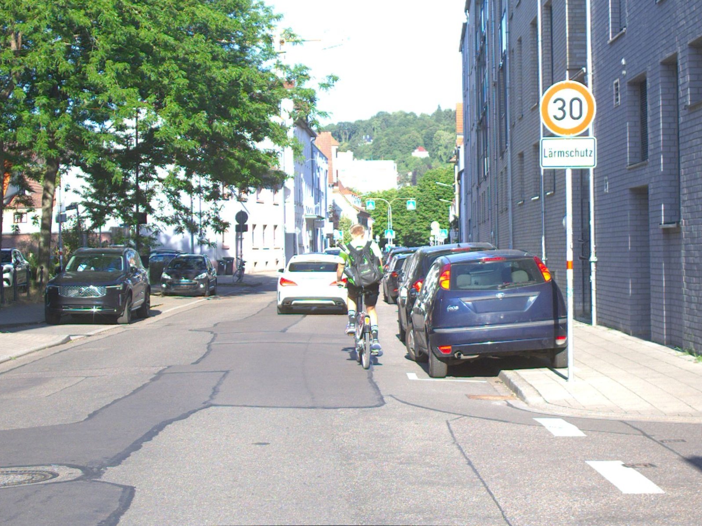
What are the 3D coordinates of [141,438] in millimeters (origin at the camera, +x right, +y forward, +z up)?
(-1595, 11397, -1328)

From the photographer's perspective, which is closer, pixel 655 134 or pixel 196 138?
pixel 655 134

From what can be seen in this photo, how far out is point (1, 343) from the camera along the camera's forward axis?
2487cm

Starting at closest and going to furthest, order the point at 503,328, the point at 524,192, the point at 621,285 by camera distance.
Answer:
1. the point at 503,328
2. the point at 621,285
3. the point at 524,192

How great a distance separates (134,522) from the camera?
793 centimetres

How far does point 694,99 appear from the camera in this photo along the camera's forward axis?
1917cm

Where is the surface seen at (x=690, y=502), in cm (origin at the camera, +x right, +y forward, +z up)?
(192, 855, -135)

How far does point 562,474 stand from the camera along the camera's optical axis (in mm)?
9780

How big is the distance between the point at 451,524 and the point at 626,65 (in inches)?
688

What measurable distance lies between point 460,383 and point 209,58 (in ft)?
80.4

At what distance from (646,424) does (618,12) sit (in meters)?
13.5

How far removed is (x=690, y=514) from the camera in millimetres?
8143

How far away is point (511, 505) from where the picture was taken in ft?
27.8

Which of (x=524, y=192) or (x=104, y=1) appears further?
(x=524, y=192)

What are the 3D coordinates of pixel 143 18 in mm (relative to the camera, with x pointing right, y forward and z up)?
(-5706, 41251, 6699)

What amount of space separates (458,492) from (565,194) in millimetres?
23463

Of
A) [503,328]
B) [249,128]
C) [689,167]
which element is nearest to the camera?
[503,328]

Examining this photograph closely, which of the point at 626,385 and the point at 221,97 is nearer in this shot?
the point at 626,385

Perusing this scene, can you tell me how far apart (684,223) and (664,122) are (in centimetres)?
153

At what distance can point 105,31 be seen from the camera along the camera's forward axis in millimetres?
43760

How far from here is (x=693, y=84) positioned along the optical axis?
19360 mm

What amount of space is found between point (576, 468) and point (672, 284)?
1105 centimetres

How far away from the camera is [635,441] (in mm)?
11601
